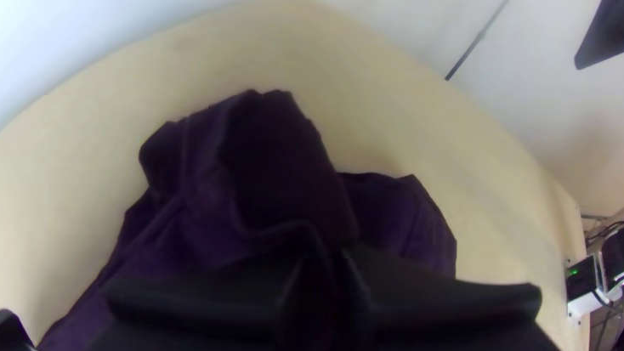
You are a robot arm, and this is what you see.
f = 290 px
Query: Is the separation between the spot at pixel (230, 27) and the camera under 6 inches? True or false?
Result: false
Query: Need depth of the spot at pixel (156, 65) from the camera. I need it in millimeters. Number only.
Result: 246
